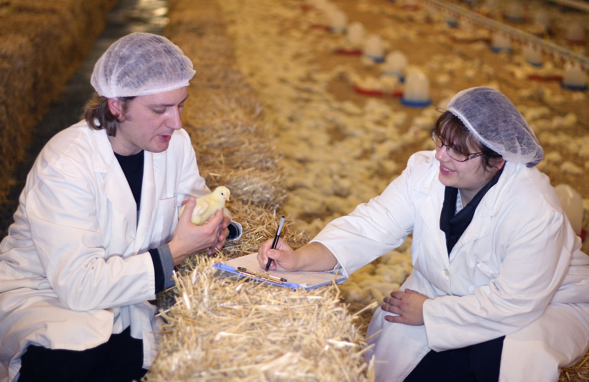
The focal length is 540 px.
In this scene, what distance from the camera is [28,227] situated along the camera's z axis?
6.37 ft

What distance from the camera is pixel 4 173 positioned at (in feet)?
11.4

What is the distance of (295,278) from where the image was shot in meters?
1.92

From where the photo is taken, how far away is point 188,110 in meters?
4.04

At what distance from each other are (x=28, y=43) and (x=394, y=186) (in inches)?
137

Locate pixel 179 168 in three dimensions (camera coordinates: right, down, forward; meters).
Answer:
(-0.50, -0.10, 2.34)

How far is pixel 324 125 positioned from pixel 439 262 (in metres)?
3.13

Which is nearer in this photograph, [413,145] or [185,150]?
[185,150]

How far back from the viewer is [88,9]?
21.7 ft

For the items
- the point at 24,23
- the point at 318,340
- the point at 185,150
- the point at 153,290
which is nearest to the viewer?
the point at 318,340

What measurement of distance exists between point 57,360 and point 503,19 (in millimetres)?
9025

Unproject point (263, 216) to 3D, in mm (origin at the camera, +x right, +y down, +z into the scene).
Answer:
(-155, 126, 2643)

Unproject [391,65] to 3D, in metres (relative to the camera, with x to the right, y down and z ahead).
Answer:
(1.16, -1.51, 6.43)

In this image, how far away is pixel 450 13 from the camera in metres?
8.81

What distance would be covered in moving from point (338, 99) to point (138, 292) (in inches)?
169

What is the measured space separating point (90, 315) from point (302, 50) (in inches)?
237

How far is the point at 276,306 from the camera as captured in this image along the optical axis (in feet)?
5.49

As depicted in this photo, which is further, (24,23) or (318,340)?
(24,23)

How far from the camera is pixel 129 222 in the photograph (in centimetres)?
205

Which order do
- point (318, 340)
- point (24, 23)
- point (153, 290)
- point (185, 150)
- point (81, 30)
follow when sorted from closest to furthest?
1. point (318, 340)
2. point (153, 290)
3. point (185, 150)
4. point (24, 23)
5. point (81, 30)

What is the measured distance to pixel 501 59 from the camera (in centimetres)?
693

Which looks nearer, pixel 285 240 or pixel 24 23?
pixel 285 240

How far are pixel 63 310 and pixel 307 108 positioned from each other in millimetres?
3948
